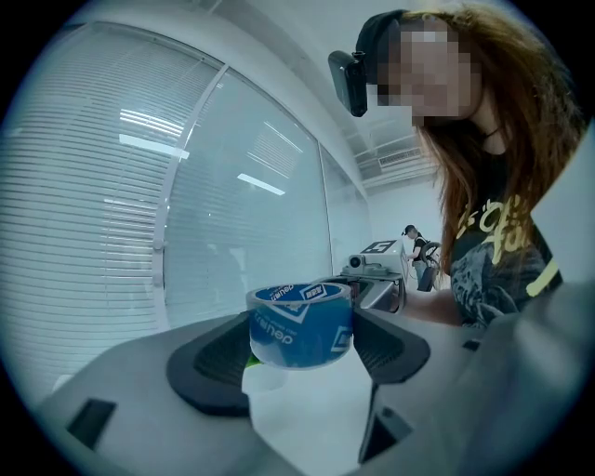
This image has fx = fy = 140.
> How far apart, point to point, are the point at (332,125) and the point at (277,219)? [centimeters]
215.3 cm
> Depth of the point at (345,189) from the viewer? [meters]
1.765 m
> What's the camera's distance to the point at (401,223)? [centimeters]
260.3 cm
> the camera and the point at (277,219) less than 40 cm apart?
No
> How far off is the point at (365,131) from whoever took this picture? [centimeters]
206.5 cm
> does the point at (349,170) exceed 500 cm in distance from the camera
No
